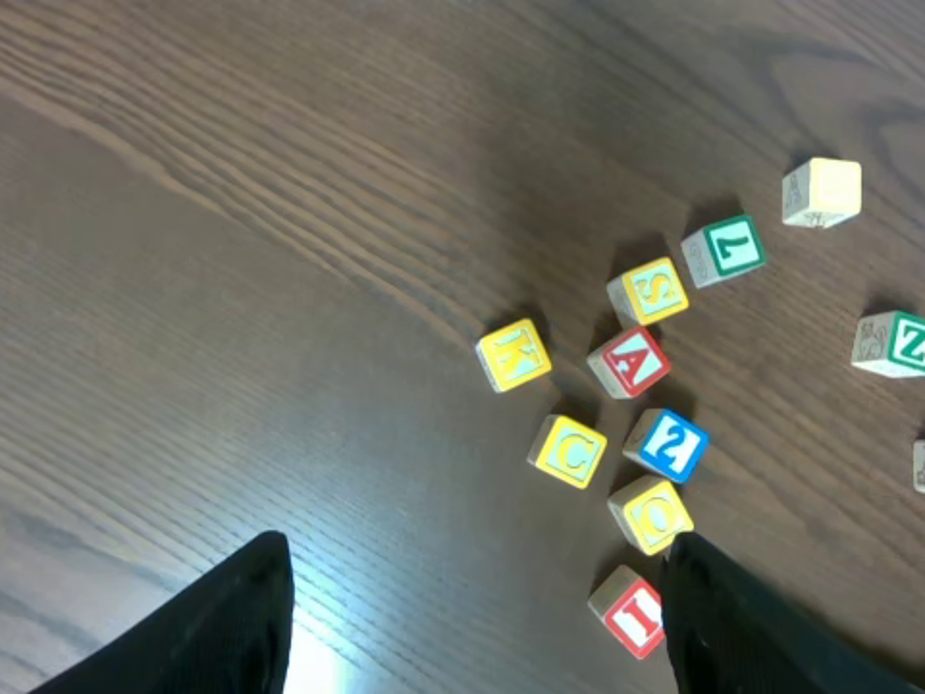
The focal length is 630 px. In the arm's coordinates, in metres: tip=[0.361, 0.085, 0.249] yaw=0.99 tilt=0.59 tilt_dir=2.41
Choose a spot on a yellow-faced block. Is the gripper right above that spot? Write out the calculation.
Yellow-faced block: pixel (646, 292)
Spot straight below the gripper: (424, 465)
Offset right in the image ≈ 0.117 m
Offset up in the image ≈ 0.095 m
Image right, in the arm's axes = (cos(yaw), sin(yaw)) = (cos(0.99), sin(0.99)) = (0.549, 0.836)
Image up, in the arm's axes = (-sin(yaw), cos(yaw)) = (-0.836, 0.549)
Move = offset right × image right + offset up × image up = 0.117 × (0.549, 0.836) + 0.095 × (-0.836, 0.549) = (-0.015, 0.150) m
Target = tip + move = (0.361, 0.085) + (-0.015, 0.150) = (0.346, 0.235) m
Distance to move = √((-0.015)² + 0.150²) = 0.151 m
Lined up (within 0.02 m)? 0.151 ≥ 0.02, so no
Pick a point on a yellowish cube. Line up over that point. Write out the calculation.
Yellowish cube: pixel (513, 355)
Spot straight below the gripper: (424, 465)
Offset right in the image ≈ 0.045 m
Offset up in the image ≈ 0.059 m
Image right, in the arm's axes = (cos(yaw), sin(yaw)) = (cos(0.99), sin(0.99)) = (0.549, 0.836)
Image up, in the arm's axes = (-sin(yaw), cos(yaw)) = (-0.836, 0.549)
Move = offset right × image right + offset up × image up = 0.045 × (0.549, 0.836) + 0.059 × (-0.836, 0.549) = (-0.025, 0.070) m
Target = tip + move = (0.361, 0.085) + (-0.025, 0.070) = (0.336, 0.155) m
Distance to move = √((-0.025)² + 0.070²) = 0.074 m
Lined up before moving (within 0.02 m)? 0.074 ≥ 0.02, so no
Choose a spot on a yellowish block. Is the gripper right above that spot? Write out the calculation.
Yellowish block: pixel (821, 186)
Spot straight below the gripper: (424, 465)
Offset right in the image ≈ 0.220 m
Offset up in the image ≈ 0.159 m
Image right, in the arm's axes = (cos(yaw), sin(yaw)) = (cos(0.99), sin(0.99)) = (0.549, 0.836)
Image up, in the arm's axes = (-sin(yaw), cos(yaw)) = (-0.836, 0.549)
Move = offset right × image right + offset up × image up = 0.220 × (0.549, 0.836) + 0.159 × (-0.836, 0.549) = (-0.012, 0.271) m
Target = tip + move = (0.361, 0.085) + (-0.012, 0.271) = (0.349, 0.356) m
Distance to move = √((-0.012)² + 0.271²) = 0.271 m
Lined up (within 0.02 m)? 0.271 ≥ 0.02, so no
